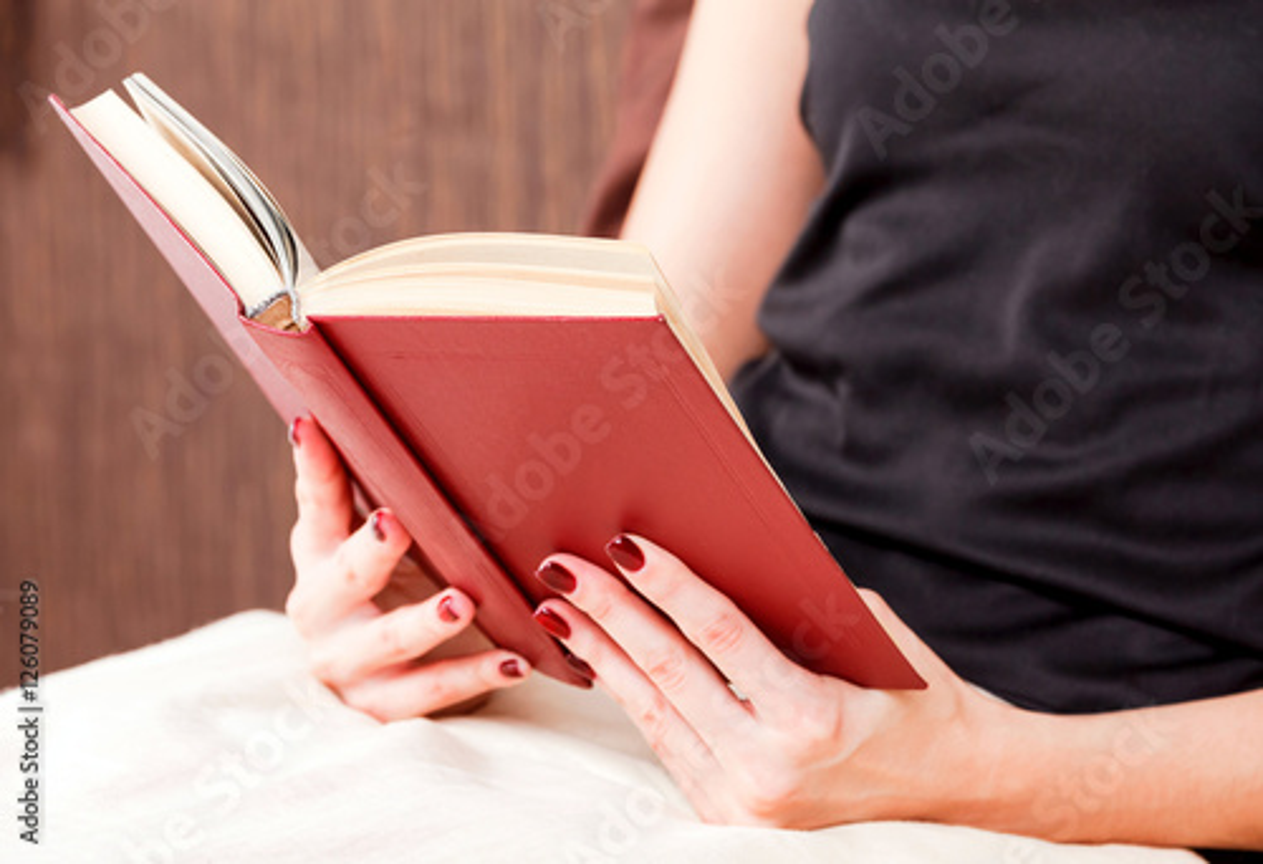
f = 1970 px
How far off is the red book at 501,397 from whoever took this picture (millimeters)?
about 522 mm
